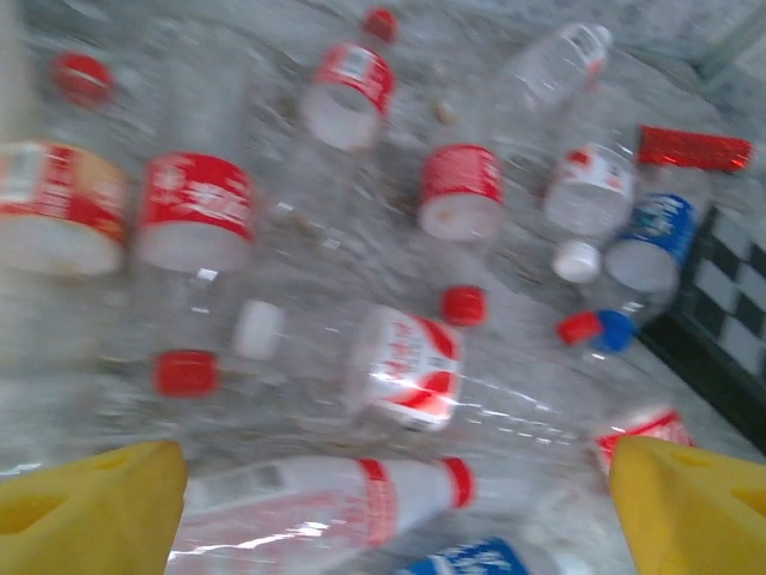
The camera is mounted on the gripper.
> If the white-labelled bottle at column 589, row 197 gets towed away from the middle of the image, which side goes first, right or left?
right
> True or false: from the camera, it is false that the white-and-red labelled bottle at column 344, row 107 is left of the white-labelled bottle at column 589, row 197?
false
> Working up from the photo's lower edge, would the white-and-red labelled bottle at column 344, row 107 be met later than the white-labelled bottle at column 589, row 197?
yes
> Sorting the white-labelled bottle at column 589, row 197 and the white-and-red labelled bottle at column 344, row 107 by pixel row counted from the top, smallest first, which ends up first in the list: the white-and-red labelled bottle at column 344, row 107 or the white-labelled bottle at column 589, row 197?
the white-and-red labelled bottle
